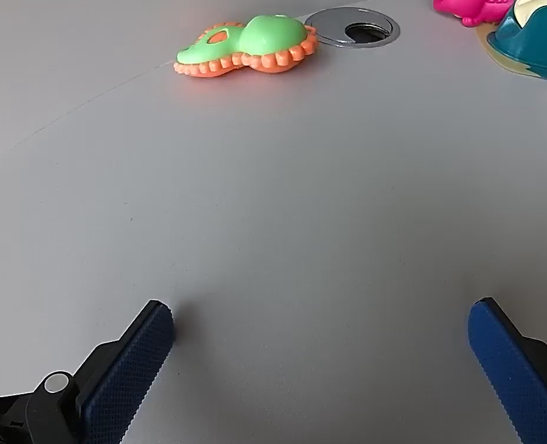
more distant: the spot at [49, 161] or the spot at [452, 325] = the spot at [49, 161]
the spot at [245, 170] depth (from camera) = 155 millimeters
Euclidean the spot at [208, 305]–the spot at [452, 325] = 84 millimeters
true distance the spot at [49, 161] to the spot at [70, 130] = 24 millimeters
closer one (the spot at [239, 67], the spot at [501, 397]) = the spot at [501, 397]
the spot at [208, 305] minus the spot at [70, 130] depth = -69 millimeters
